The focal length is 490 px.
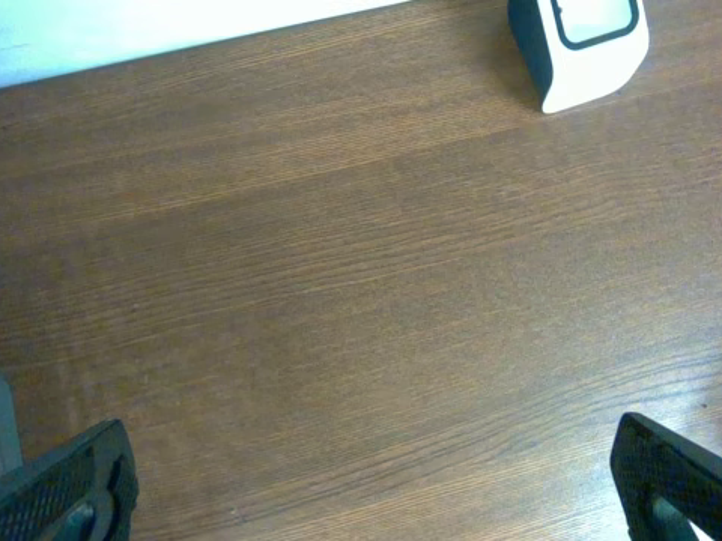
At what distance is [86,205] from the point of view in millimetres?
441

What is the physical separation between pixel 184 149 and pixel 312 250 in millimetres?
151

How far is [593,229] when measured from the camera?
0.43m

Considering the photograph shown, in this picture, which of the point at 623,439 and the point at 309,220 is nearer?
the point at 623,439

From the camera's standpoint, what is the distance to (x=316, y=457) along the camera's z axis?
1.326ft

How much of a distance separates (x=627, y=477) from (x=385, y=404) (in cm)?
33.2

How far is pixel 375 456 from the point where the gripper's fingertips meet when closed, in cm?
33.2

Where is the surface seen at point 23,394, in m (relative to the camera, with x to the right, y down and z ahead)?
(-0.282, 0.104, 0.414)

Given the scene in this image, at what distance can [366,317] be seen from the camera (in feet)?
1.39

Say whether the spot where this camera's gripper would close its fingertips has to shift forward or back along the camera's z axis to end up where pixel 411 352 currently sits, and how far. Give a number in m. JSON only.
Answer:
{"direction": "forward", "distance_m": 0.323}

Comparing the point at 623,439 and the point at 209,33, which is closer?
the point at 623,439

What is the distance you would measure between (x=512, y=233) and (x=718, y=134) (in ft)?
0.74

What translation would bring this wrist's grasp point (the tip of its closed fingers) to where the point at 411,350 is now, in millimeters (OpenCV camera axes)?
(41, 35, 323)

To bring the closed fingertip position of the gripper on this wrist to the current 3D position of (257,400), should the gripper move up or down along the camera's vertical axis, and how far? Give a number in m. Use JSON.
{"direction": "down", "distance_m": 0.075}

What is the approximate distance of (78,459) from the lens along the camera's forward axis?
0.08 m

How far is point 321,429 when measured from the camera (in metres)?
0.41

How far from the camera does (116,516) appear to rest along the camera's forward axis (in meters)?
0.09

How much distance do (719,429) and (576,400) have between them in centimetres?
12.6

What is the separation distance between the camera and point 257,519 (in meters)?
0.40

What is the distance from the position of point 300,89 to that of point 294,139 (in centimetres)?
5.0

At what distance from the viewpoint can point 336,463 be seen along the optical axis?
403 millimetres

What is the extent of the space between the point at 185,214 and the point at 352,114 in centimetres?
17.6

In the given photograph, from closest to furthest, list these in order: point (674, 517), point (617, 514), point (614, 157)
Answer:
point (674, 517), point (617, 514), point (614, 157)

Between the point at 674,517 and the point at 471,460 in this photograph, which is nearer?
the point at 674,517

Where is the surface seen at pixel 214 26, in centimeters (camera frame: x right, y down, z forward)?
(-13.4, -22.4, 45.1)

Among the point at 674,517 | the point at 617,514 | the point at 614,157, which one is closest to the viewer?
the point at 674,517

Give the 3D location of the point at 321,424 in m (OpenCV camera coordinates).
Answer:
(-0.033, 0.129, 0.409)
